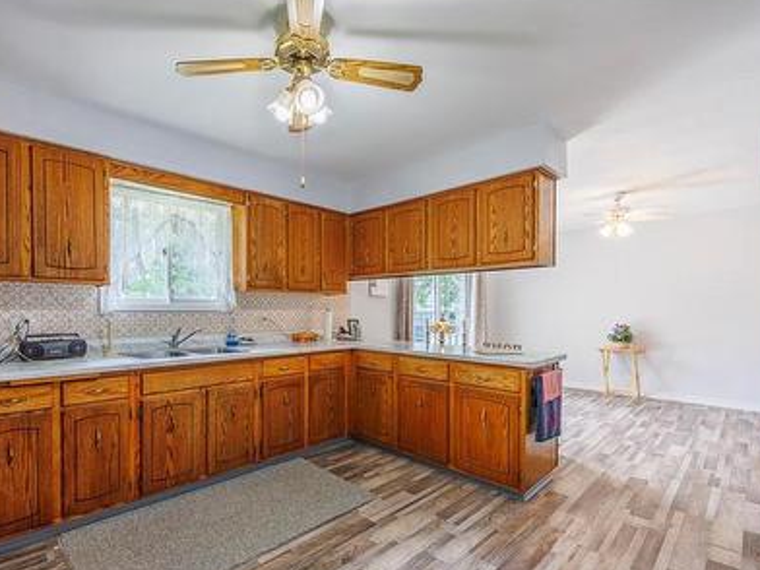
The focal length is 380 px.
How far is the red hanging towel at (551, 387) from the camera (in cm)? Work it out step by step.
Edges: (551, 369), (552, 400)
Real span: about 19.9 cm
Span in pixels = sqrt((552 - 551)^2 + (400 - 369)^2) = 31 px
Depth = focal length * real span / span in pixels = 380 * 19.9 / 31 = 243.9 cm
